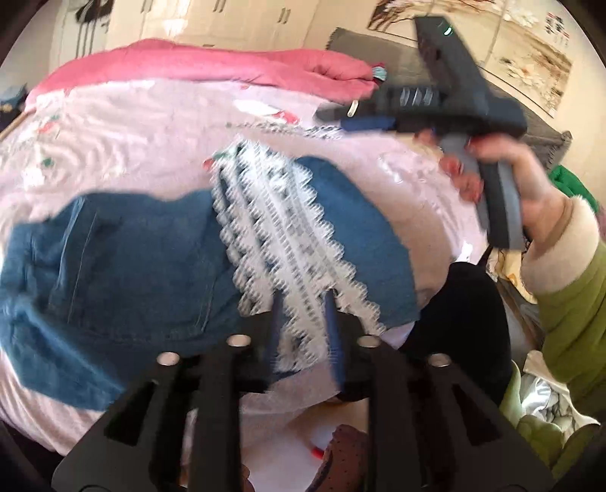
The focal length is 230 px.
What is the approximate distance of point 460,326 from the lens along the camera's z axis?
218 millimetres

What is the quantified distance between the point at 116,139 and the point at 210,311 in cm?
32.7

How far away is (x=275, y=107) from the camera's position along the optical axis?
49.9 centimetres

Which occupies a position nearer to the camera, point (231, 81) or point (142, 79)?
point (142, 79)

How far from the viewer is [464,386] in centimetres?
4.8

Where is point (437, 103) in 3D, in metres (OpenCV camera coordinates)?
(0.087, -0.089, 0.113)

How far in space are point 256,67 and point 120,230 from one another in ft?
2.514

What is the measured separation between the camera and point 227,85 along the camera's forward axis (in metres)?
0.549

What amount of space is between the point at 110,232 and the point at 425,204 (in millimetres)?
421

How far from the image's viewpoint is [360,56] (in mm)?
1467

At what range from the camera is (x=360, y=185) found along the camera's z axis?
0.334 metres

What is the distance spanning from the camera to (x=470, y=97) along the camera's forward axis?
0.102 m

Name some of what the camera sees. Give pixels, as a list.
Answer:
- white lace hem [288, 227]

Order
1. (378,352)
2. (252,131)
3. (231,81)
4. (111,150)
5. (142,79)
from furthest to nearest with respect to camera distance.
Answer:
1. (231,81)
2. (142,79)
3. (252,131)
4. (111,150)
5. (378,352)

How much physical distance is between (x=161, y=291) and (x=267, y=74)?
0.811 meters

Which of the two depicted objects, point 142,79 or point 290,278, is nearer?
point 290,278

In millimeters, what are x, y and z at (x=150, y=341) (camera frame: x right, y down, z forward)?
(-87, 57, 104)

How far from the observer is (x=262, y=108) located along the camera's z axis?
0.474 meters
